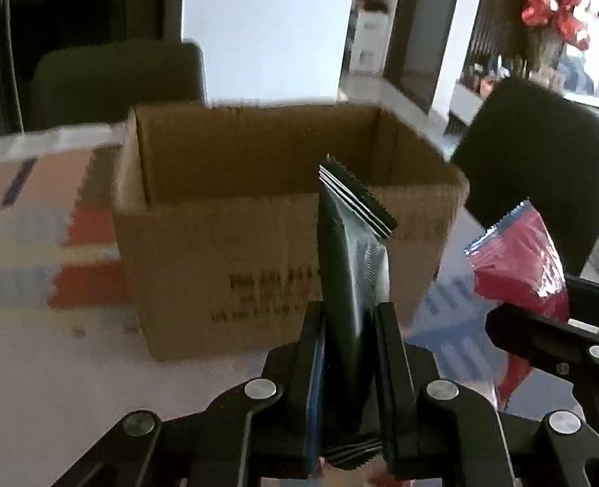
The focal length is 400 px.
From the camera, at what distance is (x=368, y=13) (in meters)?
3.119

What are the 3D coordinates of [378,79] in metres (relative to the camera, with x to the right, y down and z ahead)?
(0.711, -1.517, 3.435)

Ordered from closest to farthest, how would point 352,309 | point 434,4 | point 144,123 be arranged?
point 352,309
point 144,123
point 434,4

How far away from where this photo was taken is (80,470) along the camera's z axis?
58 mm

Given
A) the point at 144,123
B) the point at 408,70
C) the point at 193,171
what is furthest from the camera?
the point at 408,70

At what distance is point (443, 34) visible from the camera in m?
2.534

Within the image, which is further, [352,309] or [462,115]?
[462,115]

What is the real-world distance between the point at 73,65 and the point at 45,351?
24.23 inches

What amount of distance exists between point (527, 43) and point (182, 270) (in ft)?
9.538

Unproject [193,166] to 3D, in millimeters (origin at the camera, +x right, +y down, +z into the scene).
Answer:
(-97, -68, 350)

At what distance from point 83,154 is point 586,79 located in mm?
3690

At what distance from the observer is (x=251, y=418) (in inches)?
3.03

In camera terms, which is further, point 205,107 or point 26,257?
point 26,257

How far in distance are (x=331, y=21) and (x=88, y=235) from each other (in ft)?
4.072

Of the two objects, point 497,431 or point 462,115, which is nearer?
point 497,431

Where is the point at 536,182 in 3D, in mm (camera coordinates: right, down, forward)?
(470, -117, 690)

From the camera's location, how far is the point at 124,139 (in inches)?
10.18

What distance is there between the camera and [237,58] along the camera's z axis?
4.314 feet

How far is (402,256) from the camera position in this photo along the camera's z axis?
28.3 centimetres

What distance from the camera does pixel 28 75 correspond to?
50.22 inches

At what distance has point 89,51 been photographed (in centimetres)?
65.7

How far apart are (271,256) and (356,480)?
16.7cm

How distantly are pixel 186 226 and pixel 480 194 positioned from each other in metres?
0.744
